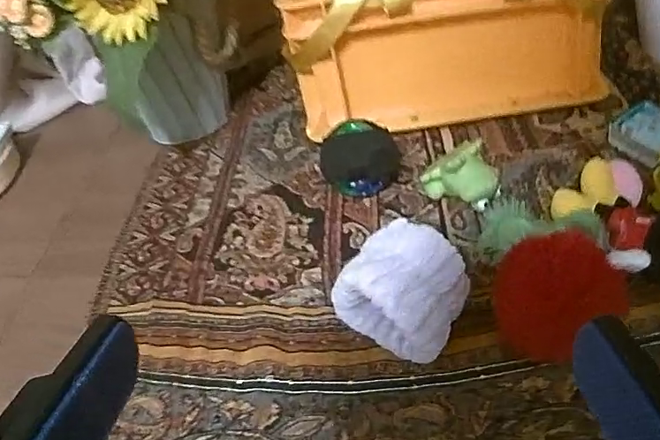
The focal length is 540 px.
In which direction, rightward or leftward from the camera, would a sideways sweep of the red pompom bring it into contact with the dark ball?
1. rightward 2. leftward
-> 2. leftward
A speaker who always confuses left and right asks for 'the right one' of the sunflower vase and the red pompom in this picture. Which do they actually want, the sunflower vase or the red pompom?
1. the sunflower vase 2. the red pompom
-> 1. the sunflower vase
If the sunflower vase is ranked as more distant from the camera than the red pompom, is that ranking correct or wrong?
1. wrong 2. correct
-> 2. correct
At the same range, which of the orange crate at column 450, row 34 or the lilac rolled cloth at column 403, row 291 would return fewer points to a depth camera?
1. the lilac rolled cloth 2. the orange crate
-> 1. the lilac rolled cloth
Which half of the photo should I crop off to keep the part of the orange crate at column 450, row 34, right or left?
1. left 2. right
-> 1. left
If the sunflower vase tows the dark ball behind it, which way is the pair heading in the image, right or left?
1. right 2. left
-> 2. left
